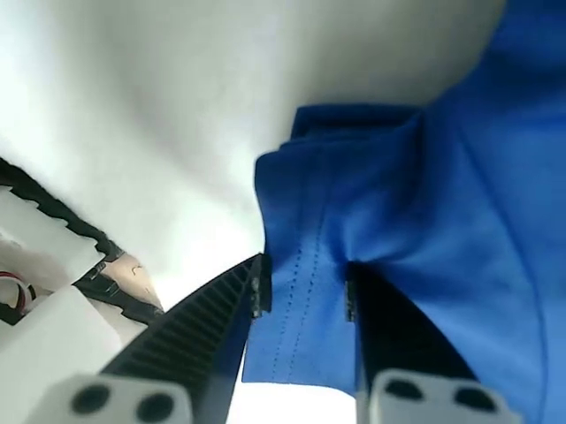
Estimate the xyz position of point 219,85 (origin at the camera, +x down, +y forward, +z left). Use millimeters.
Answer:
(-28, 87, 15)

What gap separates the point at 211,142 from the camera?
100mm

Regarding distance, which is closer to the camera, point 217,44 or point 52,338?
point 217,44

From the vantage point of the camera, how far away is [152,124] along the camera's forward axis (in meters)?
0.105

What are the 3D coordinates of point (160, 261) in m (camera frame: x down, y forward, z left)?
(0.018, 0.146, 0.048)

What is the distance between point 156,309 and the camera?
0.614 ft

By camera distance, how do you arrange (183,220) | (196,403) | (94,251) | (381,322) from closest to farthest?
(196,403), (381,322), (183,220), (94,251)

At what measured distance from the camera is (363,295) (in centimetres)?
11.0

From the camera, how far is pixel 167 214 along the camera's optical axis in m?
0.125

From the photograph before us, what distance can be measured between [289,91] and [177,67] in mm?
27

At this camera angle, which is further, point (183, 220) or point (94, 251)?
point (94, 251)

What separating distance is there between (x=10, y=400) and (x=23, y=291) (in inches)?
1.82

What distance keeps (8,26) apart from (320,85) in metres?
0.093

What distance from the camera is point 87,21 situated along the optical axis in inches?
3.69

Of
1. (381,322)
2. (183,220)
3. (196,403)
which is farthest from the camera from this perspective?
(183,220)

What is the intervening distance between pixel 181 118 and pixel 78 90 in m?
0.036

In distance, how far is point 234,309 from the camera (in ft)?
0.343

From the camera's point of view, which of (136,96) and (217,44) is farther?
(136,96)

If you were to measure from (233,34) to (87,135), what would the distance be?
0.068 metres

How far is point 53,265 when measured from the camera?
15.6 centimetres

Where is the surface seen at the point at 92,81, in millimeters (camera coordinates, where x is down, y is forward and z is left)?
(-35, 106, 53)

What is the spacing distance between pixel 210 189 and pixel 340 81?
5.1 cm

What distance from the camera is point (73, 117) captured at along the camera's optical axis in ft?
0.391
